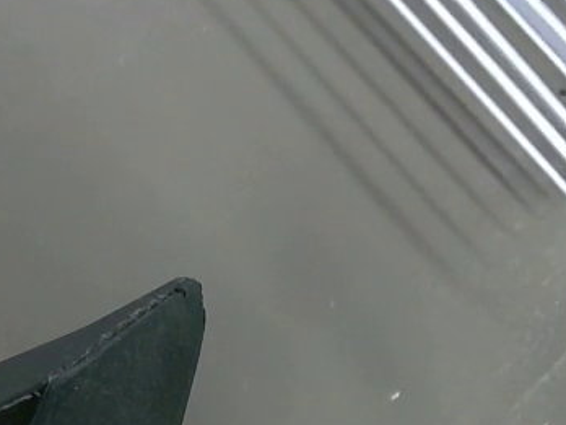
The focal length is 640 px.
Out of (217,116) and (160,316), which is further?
(217,116)

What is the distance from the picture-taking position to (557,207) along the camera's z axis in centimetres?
29.7

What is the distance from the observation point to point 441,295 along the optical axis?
0.288m

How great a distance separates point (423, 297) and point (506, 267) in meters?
0.043

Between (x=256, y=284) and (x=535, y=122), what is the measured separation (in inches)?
6.20

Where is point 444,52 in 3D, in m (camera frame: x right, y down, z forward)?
(0.082, -0.081, 0.315)

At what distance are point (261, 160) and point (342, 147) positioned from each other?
3.9cm

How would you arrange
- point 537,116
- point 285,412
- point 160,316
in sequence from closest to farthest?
point 160,316
point 285,412
point 537,116

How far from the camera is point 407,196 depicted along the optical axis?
11.77 inches

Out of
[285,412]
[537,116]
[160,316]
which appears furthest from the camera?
[537,116]

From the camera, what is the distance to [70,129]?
0.308m

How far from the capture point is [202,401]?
10.97 inches

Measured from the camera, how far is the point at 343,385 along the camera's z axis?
27.9cm

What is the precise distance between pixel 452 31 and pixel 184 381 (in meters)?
0.244

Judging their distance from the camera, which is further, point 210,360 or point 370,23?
point 370,23

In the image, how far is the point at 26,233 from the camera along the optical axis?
0.297 metres

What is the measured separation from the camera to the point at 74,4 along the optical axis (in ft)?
1.061

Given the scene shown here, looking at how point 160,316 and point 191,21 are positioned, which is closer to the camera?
point 160,316

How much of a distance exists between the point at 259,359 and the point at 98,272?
8.0 centimetres

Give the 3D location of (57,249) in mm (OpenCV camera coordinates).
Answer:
(-97, 16, 295)

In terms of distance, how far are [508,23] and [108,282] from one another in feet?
0.766

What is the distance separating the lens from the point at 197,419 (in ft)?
0.908

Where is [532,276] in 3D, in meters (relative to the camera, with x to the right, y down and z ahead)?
(0.119, 0.030, 0.289)
